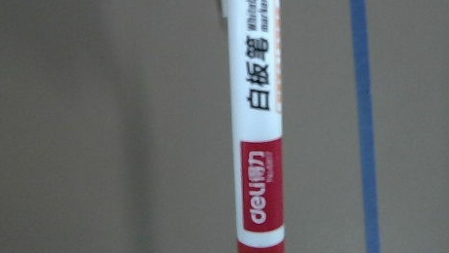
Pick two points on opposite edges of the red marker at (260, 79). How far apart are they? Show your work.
True size: about 1.4 cm
Edge pixels: (230, 80), (280, 79)
Size in the image = sqrt((280 - 230)^2 + (80 - 79)^2) = 50 px
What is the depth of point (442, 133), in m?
0.295
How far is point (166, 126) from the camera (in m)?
0.271
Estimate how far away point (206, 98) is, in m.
0.269
